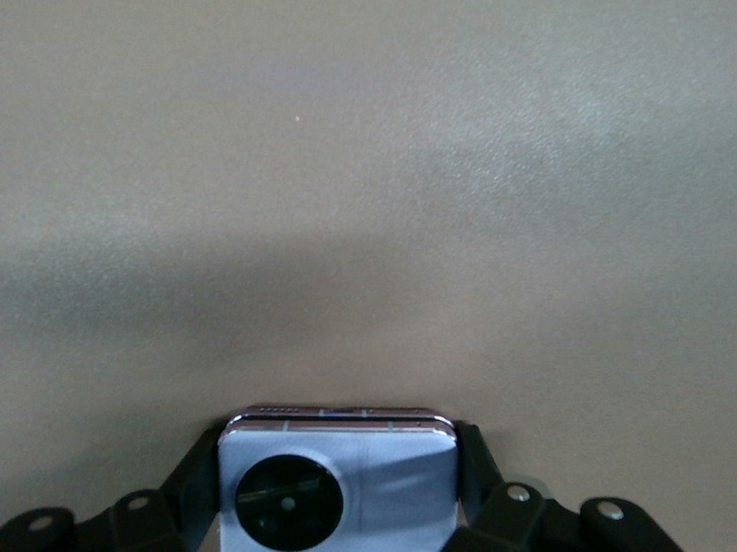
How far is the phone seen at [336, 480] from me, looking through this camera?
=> About 12.9 centimetres from the camera.
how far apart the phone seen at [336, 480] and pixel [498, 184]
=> About 10.1 centimetres apart.
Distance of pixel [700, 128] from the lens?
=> It's about 13.6 centimetres away.
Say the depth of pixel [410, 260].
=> I'd estimate 13.8 centimetres.
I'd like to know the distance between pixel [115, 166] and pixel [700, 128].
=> About 17.8 centimetres, straight-line.
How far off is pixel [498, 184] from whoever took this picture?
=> 13.6 centimetres, roughly.
